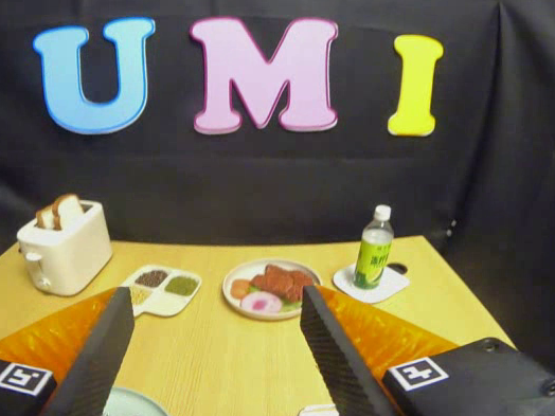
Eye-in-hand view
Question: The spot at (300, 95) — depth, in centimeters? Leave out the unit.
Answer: 84

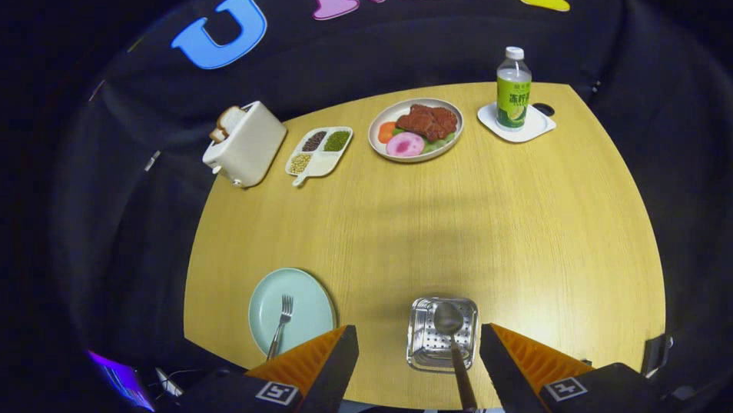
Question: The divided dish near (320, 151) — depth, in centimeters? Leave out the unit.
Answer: 60

